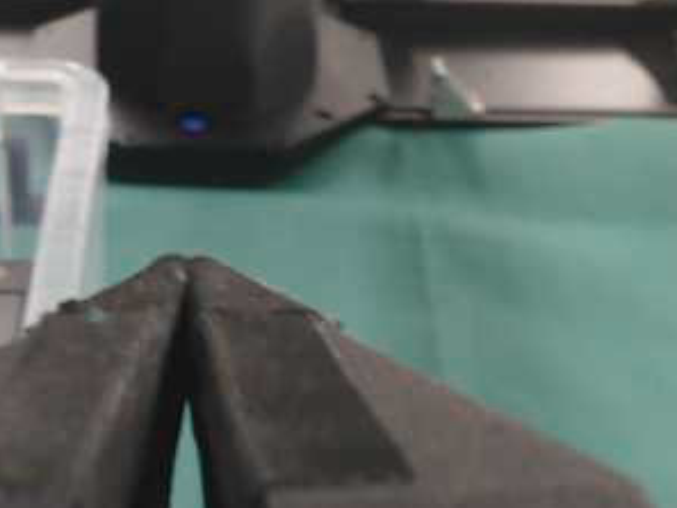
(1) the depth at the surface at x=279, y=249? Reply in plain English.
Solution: In this image, the depth of the surface at x=279, y=249 is roughly 27.6 in.
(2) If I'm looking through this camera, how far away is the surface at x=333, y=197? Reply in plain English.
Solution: In this image, the depth of the surface at x=333, y=197 is roughly 29.3 in.
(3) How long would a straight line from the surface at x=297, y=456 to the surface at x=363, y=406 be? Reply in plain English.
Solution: Between the surface at x=297, y=456 and the surface at x=363, y=406, the distance is 0.5 in.
